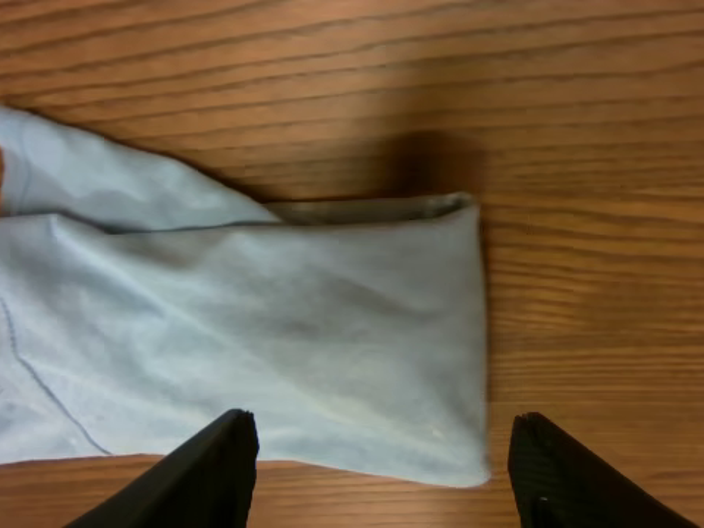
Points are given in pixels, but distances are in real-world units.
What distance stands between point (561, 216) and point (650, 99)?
55 mm

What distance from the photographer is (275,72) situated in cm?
18.9

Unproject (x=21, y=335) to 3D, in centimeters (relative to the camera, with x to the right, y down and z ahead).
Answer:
(-16.8, 3.6, 25.2)

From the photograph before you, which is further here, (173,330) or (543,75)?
(173,330)

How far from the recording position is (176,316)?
0.234 m

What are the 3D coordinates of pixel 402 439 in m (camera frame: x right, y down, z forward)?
(0.027, 0.092, 0.248)

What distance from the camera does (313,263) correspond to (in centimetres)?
22.2

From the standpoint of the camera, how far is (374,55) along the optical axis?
181 mm

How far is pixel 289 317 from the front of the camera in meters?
0.229

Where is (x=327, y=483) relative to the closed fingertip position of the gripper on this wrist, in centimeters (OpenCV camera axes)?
(-2.0, 10.1, 20.0)

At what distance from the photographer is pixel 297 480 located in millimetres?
297

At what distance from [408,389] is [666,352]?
0.128 metres

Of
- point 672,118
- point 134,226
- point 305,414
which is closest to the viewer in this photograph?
point 672,118

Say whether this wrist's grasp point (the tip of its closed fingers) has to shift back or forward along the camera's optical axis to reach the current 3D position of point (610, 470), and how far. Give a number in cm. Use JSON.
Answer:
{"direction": "back", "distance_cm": 3.0}

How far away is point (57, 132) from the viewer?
8.36 inches

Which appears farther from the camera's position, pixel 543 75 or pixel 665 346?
pixel 665 346

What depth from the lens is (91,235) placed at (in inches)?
9.13

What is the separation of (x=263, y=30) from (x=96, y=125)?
8.6 cm

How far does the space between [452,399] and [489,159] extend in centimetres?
12.2

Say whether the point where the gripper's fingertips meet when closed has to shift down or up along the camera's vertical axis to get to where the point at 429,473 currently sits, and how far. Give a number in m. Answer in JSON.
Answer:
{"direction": "down", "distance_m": 0.081}

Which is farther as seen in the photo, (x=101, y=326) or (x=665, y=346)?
(x=101, y=326)

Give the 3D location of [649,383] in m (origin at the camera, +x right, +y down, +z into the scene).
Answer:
(0.151, 0.061, 0.232)

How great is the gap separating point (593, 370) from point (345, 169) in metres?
0.159

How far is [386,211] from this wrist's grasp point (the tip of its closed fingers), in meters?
0.128

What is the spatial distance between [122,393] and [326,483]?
13.0 centimetres

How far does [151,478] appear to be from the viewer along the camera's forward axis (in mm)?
67

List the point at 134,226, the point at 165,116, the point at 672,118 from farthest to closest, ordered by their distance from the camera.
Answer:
the point at 134,226 > the point at 165,116 > the point at 672,118
